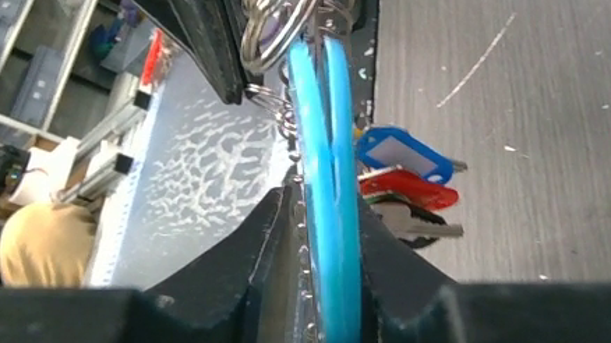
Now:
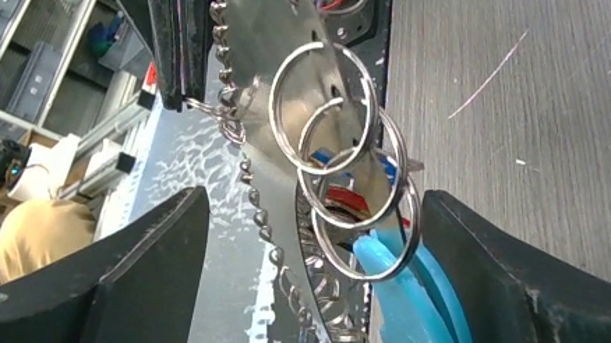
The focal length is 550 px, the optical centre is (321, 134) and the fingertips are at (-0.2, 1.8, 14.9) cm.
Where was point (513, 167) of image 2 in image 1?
[503, 154]
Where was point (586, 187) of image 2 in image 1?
[576, 172]
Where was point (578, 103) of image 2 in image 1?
[566, 87]
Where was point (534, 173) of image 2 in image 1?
[524, 160]
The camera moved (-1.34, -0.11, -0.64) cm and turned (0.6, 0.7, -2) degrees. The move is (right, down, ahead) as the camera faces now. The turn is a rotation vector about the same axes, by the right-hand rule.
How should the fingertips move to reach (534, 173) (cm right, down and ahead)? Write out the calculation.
In image 1: (524, 160)
Lens distortion: small
Corrected for the turn = (524, 160) rotated by (-0.6, -0.7, 2) degrees = (515, 173)
Disparity in x = 515 − 534 = -19 px
Pixels from centre = 515 − 321 = 194 px
Depth = (focal length × move right − pixels from centre × move ahead) / disparity = (550 × (-1.34) − 194 × (-0.64)) / (-19) = (-737 − (-124.16)) / (-19) = -612.84 / (-19) = 32.3 cm
Right of the camera = (x − centre x) × depth / focal length = (534 − 321) × 32.3 / 550 = 12.5 cm
Down from the camera = (y − centre y) × depth / focal length = (173 − 134) × 32.3 / 550 = 2.3 cm
Offset = (right, down, depth) − fingertips = (12.5, 2.3, 32.3) − (-0.2, 1.8, 14.9) = (12.7, 0.5, 17.4) cm
Between the fingers? no
